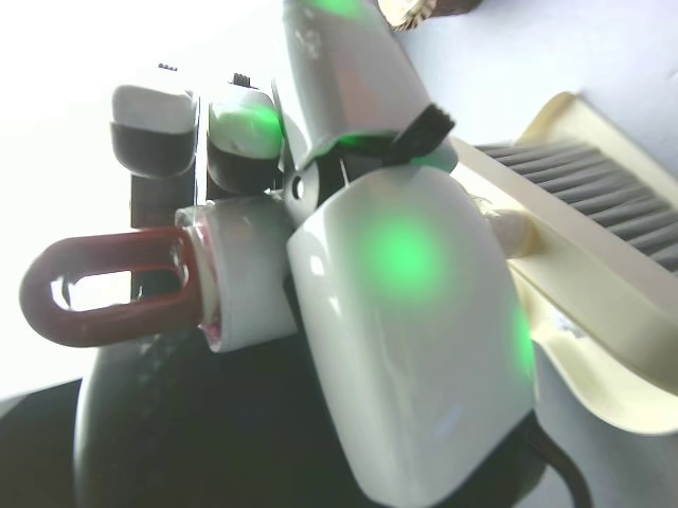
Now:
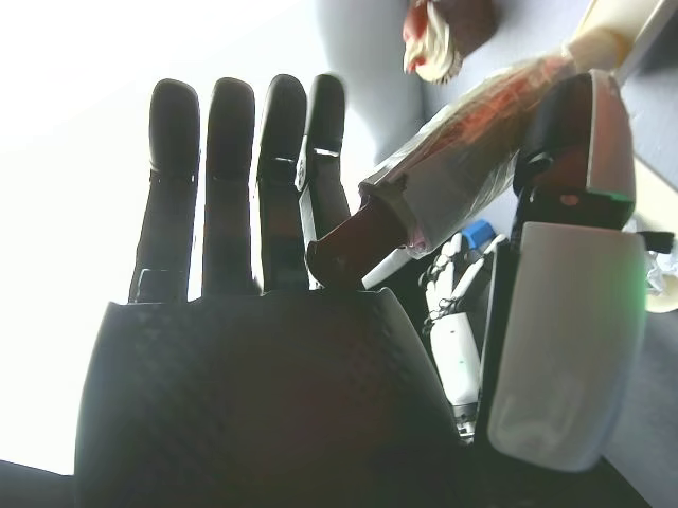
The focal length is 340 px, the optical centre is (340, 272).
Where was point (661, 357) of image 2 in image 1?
[648, 480]
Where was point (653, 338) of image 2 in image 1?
[639, 445]
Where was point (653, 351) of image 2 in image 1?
[635, 469]
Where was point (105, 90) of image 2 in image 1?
out of view
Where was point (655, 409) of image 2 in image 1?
out of view
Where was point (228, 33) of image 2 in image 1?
out of view
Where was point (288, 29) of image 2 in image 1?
out of view
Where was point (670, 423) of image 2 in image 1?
out of view
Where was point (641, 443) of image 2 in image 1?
out of view
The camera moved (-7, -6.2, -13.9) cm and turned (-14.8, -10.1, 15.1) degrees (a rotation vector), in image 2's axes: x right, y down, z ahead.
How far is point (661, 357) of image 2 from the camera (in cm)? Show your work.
In image 1: (648, 480)
Lens distortion: too large to triangulate
Depth ≈ 32.0 cm
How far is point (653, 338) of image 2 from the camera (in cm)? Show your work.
In image 1: (639, 445)
Lens distortion: too large to triangulate
Depth ≈ 31.8 cm
